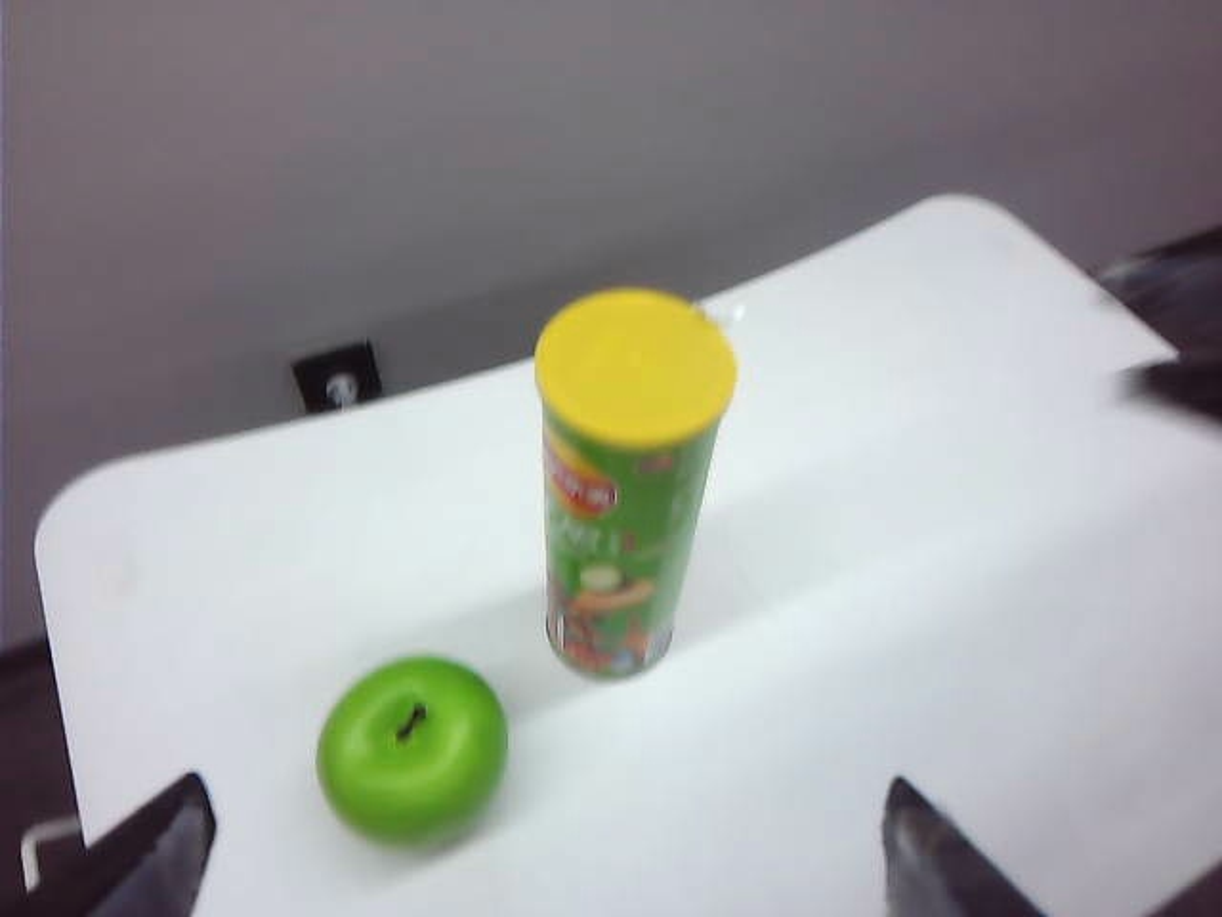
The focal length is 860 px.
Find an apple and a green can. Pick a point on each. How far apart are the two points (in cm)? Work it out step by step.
Apple: at (413, 746), depth ≈ 35.3 cm
Green can: at (634, 367), depth ≈ 29.8 cm
Offset across the image ≈ 17.3 cm
Depth offset = 35.3 − 29.8 = 5.5 cm
Total distance = √(offset across the image² + depth offset²) = √(17.3² + 5.5²) = 18.2 cm
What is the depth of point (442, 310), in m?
0.98
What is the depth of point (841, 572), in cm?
48.9
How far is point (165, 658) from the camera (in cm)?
44.1
